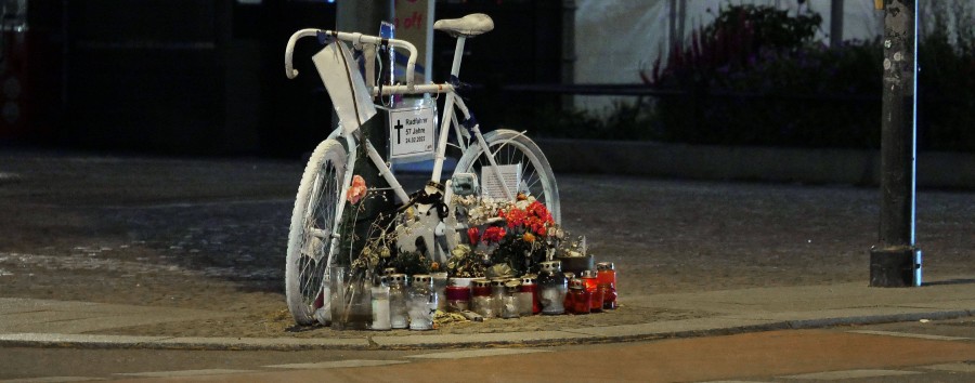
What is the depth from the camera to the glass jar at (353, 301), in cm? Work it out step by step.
Edges: (346, 267), (350, 329)
Actual span across the view ≈ 31.8 cm
Span in pixels = √((350 - 346)² + (329 - 267)²) = 62 px
Focal length ≈ 3500 px
Depth = focal length · actual span / span in pixels = 3500 · 31.8 / 62 = 1795.2 cm
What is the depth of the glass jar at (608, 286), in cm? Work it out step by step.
Edges: (605, 262), (608, 309)
Actual span across the view ≈ 26.5 cm
Span in pixels = √((608 - 605)² + (309 - 262)²) = 47 px
Depth = focal length · actual span / span in pixels = 3500 · 26.5 / 47 = 1973.4 cm
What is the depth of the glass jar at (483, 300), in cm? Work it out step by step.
Edges: (481, 278), (484, 318)
Actual span across the view ≈ 21.4 cm
Span in pixels = √((484 - 481)² + (318 - 278)²) = 40 px
Depth = focal length · actual span / span in pixels = 3500 · 21.4 / 40 = 1872.5 cm
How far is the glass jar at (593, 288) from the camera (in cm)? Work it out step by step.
Edges: (589, 270), (596, 311)
Actual span across the view ≈ 22.8 cm
Span in pixels = √((596 - 589)² + (311 - 270)²) = 42 px
Depth = focal length · actual span / span in pixels = 3500 · 22.8 / 42 = 1900.0 cm
